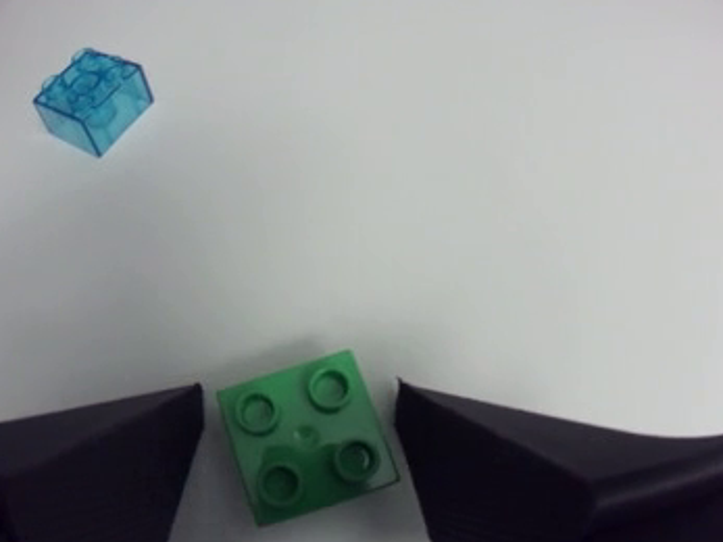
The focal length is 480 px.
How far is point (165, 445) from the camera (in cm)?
10.0
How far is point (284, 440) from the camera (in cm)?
11.2
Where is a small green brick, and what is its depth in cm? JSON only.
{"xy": [298, 413], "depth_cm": 11.5}
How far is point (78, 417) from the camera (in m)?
0.078
